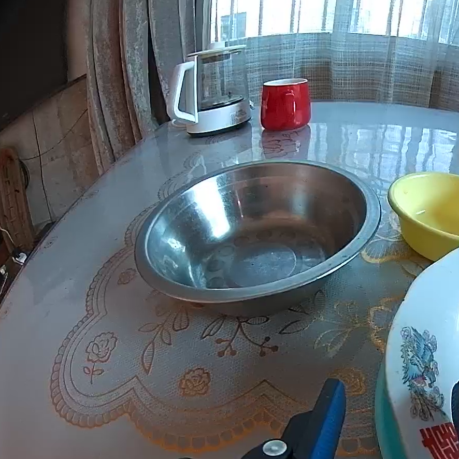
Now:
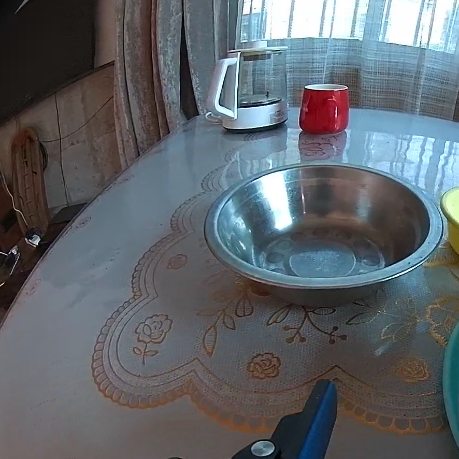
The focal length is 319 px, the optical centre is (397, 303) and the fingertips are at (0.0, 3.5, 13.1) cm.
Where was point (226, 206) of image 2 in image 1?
[158, 221]
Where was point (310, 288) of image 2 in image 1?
[236, 300]
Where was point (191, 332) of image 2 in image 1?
[132, 350]
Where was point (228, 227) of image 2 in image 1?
[160, 243]
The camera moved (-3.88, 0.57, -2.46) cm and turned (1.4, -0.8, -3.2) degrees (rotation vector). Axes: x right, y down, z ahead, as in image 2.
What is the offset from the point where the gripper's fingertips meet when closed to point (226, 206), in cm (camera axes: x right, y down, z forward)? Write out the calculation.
Same point in image 1: (158, 221)
Lens distortion: too large to triangulate
Depth ~ 21.4 cm
Right of the camera ~ -13.3 cm
Down from the camera ~ -7.5 cm
From the fingertips = (right, down, depth) - fingertips = (-13.3, -7.5, 21.4) - (0.0, 3.5, 13.1) = (-13.3, -11.0, 8.3) cm
Between the fingers? no
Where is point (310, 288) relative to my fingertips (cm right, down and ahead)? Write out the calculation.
Same point in image 1: (236, 300)
Lens distortion: too large to triangulate
Depth ~ 16.6 cm
Right of the camera ~ -4.7 cm
Down from the camera ~ -0.8 cm
From the fingertips = (right, down, depth) - fingertips = (-4.7, -0.8, 16.6) - (0.0, 3.5, 13.1) = (-4.7, -4.3, 3.5) cm
Between the fingers? no
